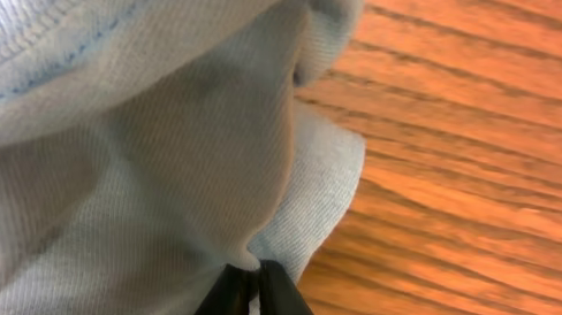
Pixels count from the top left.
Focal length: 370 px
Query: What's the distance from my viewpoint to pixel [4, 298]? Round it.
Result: approximately 9cm
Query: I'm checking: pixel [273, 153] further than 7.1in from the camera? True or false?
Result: false
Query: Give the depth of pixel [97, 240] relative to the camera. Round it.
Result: approximately 9cm
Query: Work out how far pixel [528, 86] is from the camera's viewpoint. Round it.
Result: approximately 10cm
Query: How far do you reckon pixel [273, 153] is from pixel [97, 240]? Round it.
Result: approximately 5cm
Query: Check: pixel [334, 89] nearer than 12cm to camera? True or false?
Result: true
